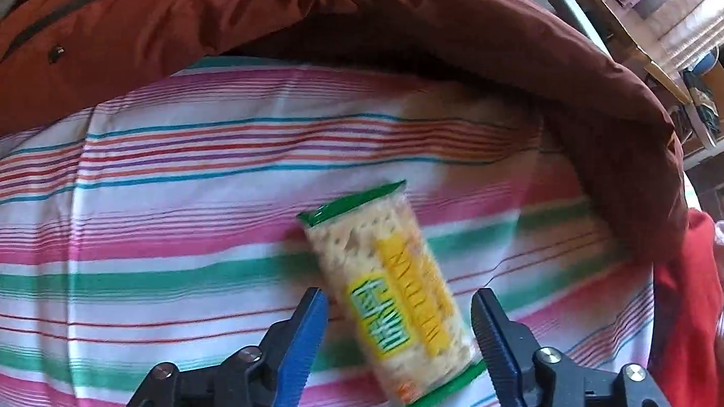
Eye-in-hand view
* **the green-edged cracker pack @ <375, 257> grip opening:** 47 mm
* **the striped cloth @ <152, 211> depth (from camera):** 115 mm
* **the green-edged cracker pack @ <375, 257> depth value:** 132 mm
